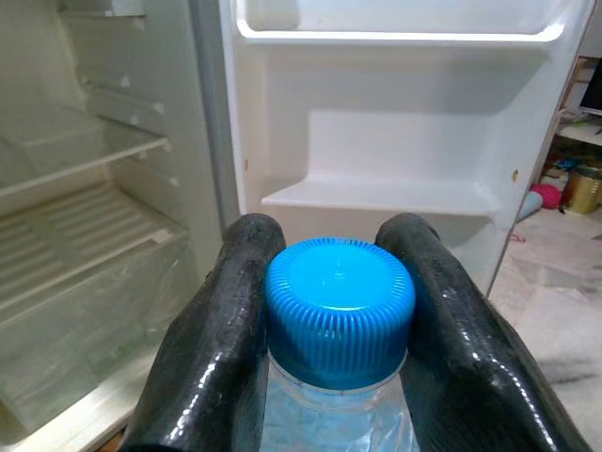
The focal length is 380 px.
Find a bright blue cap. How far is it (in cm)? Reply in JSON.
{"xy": [340, 296], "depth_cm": 6.8}
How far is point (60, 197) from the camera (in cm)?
77.0
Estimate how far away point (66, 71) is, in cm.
70.1
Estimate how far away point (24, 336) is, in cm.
55.6
